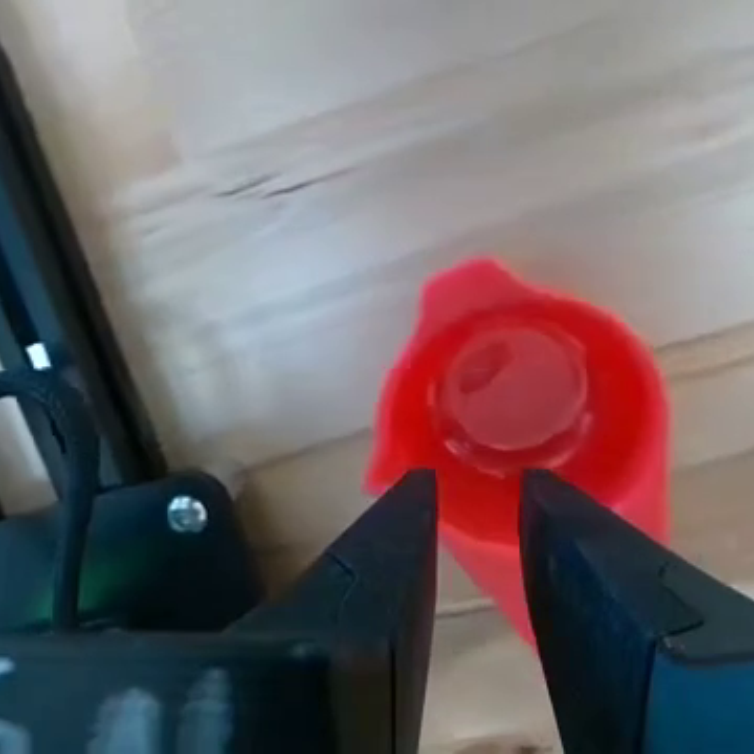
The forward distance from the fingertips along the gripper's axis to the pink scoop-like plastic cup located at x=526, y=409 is 5.1 centimeters.
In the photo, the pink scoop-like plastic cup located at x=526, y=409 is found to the right of the gripper.
